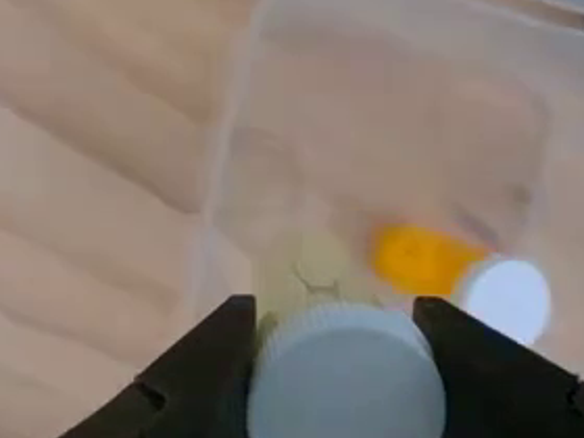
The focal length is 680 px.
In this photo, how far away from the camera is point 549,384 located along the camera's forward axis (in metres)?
0.075

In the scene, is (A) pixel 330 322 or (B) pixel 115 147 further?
(B) pixel 115 147

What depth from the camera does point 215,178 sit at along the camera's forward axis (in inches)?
8.52

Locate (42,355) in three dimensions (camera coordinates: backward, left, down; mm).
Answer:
(-213, 79, 43)

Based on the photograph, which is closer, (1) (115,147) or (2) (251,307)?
(2) (251,307)

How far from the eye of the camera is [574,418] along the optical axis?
67 millimetres

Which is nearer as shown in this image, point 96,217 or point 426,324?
point 426,324

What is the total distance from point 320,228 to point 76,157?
8.2 centimetres

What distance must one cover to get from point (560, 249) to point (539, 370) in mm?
191

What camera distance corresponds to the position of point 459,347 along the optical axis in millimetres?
86

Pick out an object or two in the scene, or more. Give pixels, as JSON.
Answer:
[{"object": "clear plastic bin", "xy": [514, 140]}]

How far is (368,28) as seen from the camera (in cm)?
22.1

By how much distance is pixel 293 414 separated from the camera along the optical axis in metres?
0.088

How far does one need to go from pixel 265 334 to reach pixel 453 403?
2.6 centimetres

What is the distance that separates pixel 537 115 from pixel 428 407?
0.585 feet

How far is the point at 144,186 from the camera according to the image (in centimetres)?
21.2

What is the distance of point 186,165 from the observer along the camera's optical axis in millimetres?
214

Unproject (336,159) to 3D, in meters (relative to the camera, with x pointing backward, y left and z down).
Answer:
(-0.226, -0.015, -0.020)
